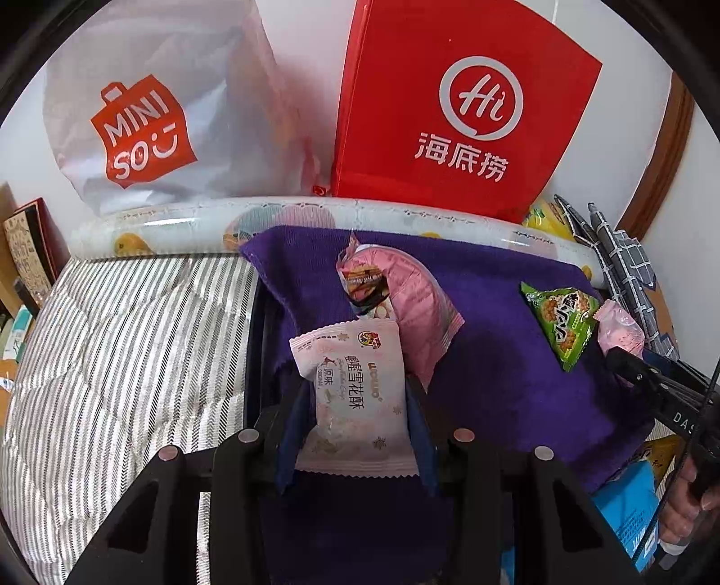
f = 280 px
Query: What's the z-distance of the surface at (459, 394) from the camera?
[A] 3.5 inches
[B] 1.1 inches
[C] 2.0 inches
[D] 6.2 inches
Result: D
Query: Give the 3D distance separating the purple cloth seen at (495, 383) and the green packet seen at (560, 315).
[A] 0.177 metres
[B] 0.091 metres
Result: B
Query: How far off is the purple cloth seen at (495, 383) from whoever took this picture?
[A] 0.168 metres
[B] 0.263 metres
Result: A
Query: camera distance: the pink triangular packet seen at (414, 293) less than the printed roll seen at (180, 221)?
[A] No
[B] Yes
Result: B
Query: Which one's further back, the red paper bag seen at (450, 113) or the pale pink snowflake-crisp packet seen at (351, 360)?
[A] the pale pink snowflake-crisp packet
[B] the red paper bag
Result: B
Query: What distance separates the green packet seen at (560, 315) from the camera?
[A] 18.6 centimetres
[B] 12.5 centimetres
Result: A
